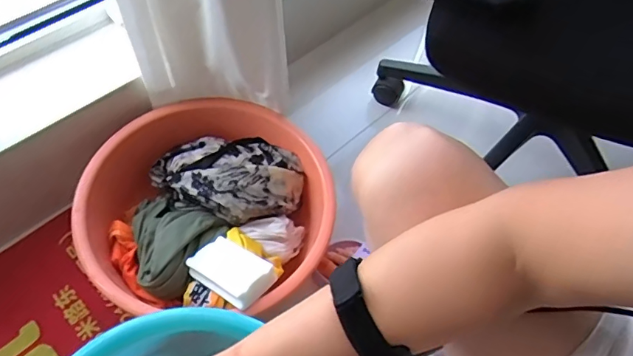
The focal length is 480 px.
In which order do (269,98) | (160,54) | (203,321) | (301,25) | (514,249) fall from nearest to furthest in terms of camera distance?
(514,249)
(203,321)
(160,54)
(269,98)
(301,25)

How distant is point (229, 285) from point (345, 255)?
0.719ft

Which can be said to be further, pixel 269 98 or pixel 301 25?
pixel 301 25

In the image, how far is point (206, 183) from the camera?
0.710 m

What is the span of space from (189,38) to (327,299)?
473mm

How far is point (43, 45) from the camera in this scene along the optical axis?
76.3cm

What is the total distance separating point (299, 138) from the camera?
2.503 ft

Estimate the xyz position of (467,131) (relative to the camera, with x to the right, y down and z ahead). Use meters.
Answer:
(0.304, -0.093, 0.960)

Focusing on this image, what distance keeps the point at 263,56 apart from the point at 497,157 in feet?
1.436

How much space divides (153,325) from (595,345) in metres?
0.463

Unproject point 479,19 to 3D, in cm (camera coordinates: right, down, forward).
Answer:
(17.0, -16.5, 49.7)

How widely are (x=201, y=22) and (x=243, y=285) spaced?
1.140 ft

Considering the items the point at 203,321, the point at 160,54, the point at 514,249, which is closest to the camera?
the point at 514,249

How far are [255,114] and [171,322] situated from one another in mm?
354

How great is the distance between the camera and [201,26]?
0.637m

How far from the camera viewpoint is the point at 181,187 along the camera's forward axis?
0.720 m

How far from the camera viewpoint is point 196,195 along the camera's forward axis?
28.00 inches

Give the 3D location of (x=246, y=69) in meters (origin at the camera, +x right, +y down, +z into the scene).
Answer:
(-0.099, -0.154, 0.677)

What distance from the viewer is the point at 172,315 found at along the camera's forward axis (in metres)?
0.577

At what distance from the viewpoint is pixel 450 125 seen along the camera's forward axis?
0.958 m

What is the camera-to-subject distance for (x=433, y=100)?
91.0cm

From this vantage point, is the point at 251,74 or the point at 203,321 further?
the point at 251,74

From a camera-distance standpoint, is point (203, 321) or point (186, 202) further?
point (186, 202)
